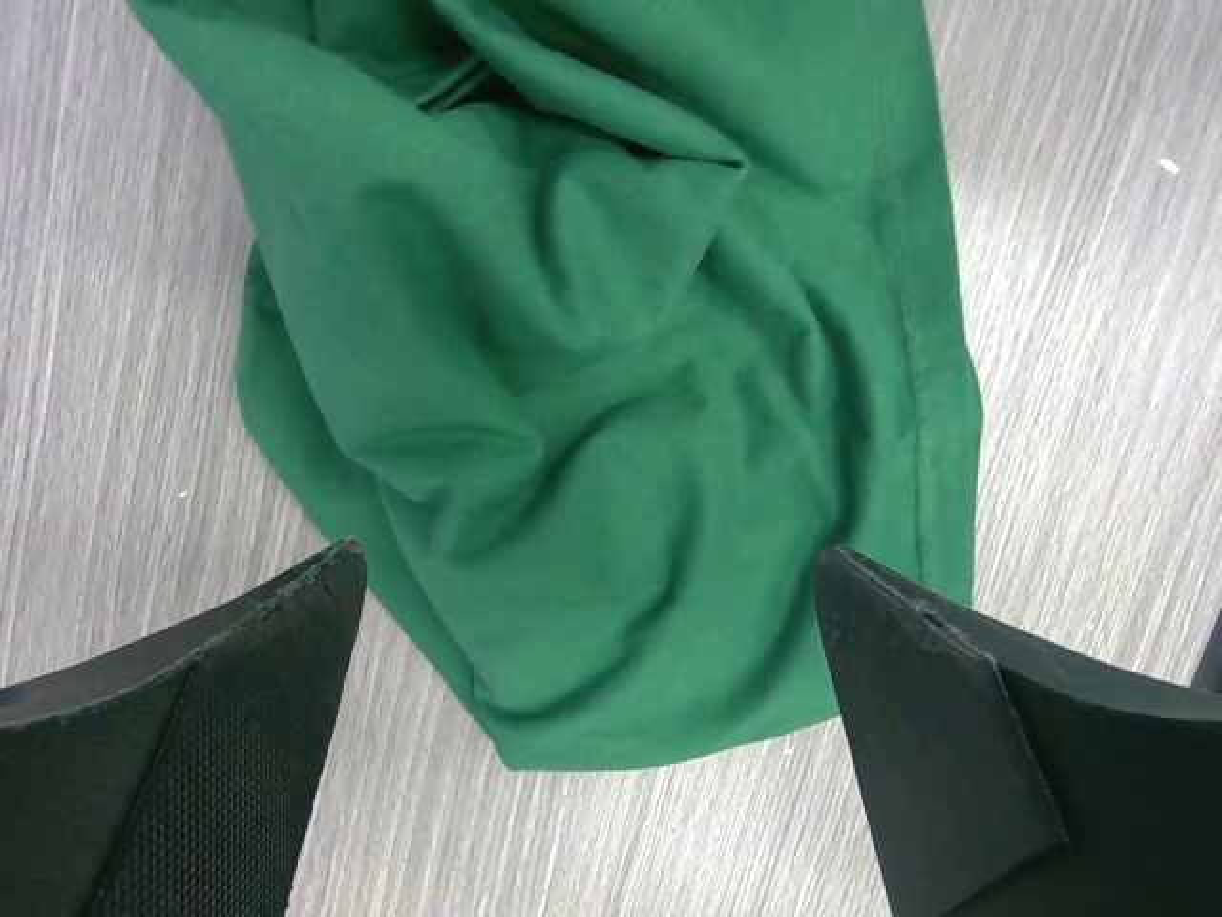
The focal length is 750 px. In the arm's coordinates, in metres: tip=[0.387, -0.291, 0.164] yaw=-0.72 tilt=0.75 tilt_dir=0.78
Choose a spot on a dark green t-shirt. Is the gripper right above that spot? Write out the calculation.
Dark green t-shirt: at (715, 381)
Where the gripper would land: (579, 474)
Gap right in the image ≈ 0.052 m
Gap up in the image ≈ 0.032 m
Image right, in the arm's axes = (cos(yaw), sin(yaw)) = (cos(-0.72), sin(-0.72)) = (0.752, -0.659)
Image up, in the arm's axes = (-sin(yaw), cos(yaw)) = (0.659, 0.752)
Move = gap right * image right + gap up * image up = 0.052 * (0.752, -0.659) + 0.032 * (0.659, 0.752) = (0.060, -0.010) m
Goal = tip + move = (0.387, -0.291) + (0.060, -0.010) = (0.447, -0.301) m
Length of the move = sqrt(0.060^2 + (-0.010)^2) = 0.061 m
Lined up (within 0.02 m)? 0.061 >= 0.02, so no
